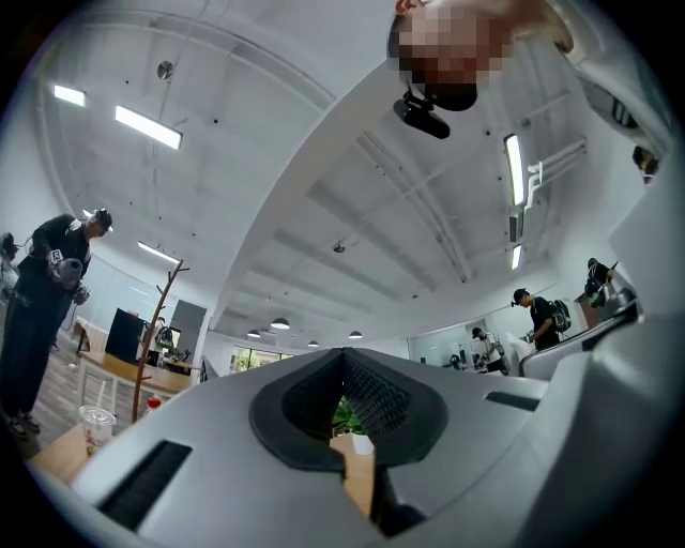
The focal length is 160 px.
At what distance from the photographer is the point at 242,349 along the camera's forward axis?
6423 mm

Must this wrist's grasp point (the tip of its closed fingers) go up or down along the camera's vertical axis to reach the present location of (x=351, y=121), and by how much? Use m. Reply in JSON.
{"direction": "up", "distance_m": 0.845}

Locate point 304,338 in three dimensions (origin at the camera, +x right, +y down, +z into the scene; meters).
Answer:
(-1.861, 3.397, 7.706)

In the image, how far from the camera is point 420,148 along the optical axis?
5.852 feet

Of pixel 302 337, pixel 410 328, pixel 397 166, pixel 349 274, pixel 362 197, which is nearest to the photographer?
pixel 397 166

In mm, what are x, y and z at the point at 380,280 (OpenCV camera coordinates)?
(1250, 302, 5086)

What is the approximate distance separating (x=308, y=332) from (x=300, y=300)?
2.83m

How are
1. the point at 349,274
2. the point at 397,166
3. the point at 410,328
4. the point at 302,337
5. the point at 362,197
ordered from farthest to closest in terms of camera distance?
the point at 302,337 > the point at 410,328 > the point at 349,274 > the point at 362,197 > the point at 397,166

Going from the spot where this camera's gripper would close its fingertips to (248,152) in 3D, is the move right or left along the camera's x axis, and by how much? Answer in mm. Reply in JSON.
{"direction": "left", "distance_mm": 1424}

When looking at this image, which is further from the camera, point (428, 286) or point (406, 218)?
point (428, 286)

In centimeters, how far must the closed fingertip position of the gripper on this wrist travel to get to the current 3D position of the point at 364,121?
102.1

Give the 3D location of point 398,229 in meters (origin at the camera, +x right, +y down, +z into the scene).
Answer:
(1.214, -0.893, 3.268)

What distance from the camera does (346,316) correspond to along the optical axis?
23.758 ft

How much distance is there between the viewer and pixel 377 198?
8.761 feet

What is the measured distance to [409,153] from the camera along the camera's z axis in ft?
6.06

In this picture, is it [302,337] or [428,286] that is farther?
[302,337]

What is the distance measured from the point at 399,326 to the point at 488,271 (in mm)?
3813

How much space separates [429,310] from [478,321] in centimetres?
185.0

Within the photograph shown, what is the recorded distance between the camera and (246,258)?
5.508ft

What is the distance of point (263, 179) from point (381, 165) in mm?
1896

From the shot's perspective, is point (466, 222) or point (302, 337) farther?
point (302, 337)

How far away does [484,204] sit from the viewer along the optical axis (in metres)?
2.39

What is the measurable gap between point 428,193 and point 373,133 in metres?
1.26

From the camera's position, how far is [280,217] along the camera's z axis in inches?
48.32

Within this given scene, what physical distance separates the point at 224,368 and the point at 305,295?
4.96m

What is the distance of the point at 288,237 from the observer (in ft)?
11.35

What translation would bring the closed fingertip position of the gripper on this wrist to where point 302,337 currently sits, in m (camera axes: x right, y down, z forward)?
(-1.975, 3.287, 7.587)
